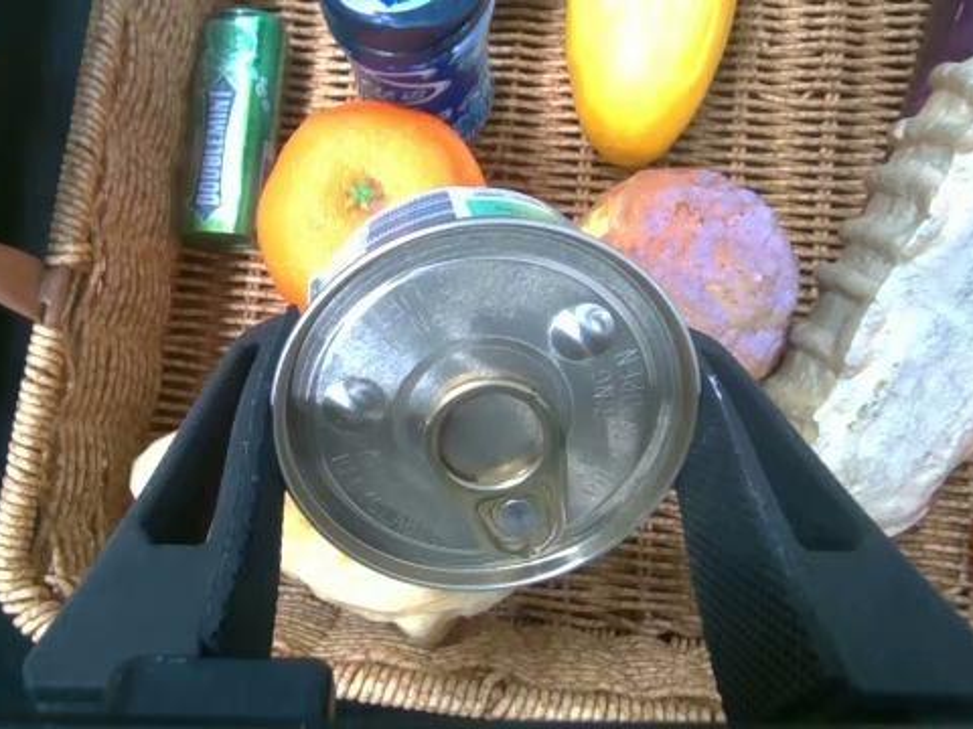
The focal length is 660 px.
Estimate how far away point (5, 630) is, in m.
0.237
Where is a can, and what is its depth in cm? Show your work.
Position in the image: (242, 53)
Endpoints: (190, 125), (277, 133)
Apparent span = sqrt((277 - 190)^2 + (133 - 125)^2) = 87 px
Actual span: about 3.1 cm
Depth = focal length * actual span / apparent span = 660 * 3.1 / 87 = 23.5 cm
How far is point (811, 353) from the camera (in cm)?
18.8
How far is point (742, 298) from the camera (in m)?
0.180
